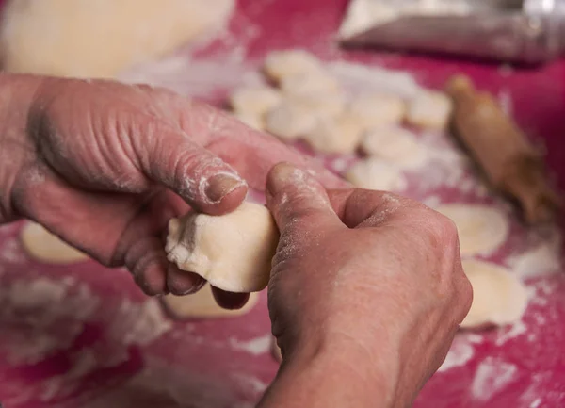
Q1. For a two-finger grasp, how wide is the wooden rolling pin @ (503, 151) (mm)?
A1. 47mm

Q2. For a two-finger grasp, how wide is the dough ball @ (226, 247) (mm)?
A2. 44mm

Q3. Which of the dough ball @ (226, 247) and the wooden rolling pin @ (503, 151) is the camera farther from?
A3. The wooden rolling pin

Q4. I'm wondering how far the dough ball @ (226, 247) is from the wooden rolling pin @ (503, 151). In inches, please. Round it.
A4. 14in

